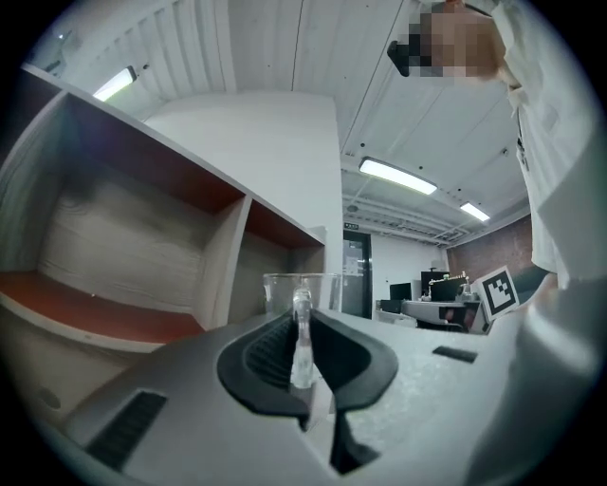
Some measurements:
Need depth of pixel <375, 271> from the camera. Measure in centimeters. 330.1 centimeters
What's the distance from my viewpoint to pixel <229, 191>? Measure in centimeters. 19.9 centimeters
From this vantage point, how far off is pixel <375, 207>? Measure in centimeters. 258.2 centimeters
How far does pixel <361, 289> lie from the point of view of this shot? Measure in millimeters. 3226 millimeters
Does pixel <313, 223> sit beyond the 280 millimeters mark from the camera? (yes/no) yes
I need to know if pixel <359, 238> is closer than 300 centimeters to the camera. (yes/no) no
